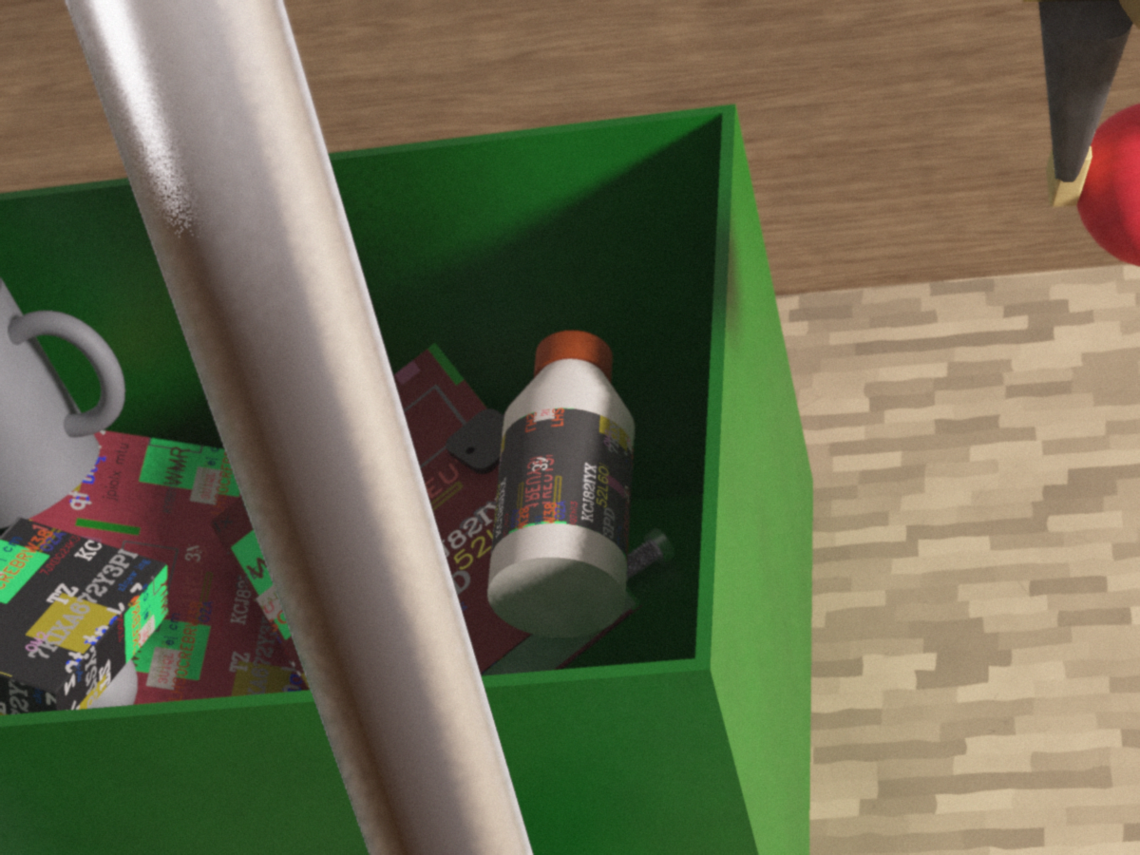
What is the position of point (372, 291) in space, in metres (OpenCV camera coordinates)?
(-0.086, -0.059, 1.177)

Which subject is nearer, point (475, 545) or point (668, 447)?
point (475, 545)

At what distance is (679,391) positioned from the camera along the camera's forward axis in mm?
1206

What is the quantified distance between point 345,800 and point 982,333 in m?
0.48

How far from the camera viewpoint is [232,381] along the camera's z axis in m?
0.61

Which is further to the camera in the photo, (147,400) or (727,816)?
(147,400)

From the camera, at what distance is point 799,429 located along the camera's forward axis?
1.21 meters

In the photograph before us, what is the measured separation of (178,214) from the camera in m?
0.58

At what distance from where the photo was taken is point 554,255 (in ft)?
3.79

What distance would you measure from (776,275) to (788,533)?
3.869ft

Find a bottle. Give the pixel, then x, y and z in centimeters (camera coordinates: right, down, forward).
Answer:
[563, 495], at (-0.2, 2.5, 98.8)

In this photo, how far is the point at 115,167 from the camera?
2.61 meters

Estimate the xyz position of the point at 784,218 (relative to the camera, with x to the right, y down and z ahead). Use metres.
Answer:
(0.186, -0.181, 2.349)

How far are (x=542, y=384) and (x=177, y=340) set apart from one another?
9.63 inches

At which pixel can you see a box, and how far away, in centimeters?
[70,616], 105.0 centimeters

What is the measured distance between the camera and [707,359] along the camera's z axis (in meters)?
1.19

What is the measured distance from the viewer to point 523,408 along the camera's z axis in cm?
102.2

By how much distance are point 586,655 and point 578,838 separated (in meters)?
0.24

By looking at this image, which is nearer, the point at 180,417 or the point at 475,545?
the point at 475,545
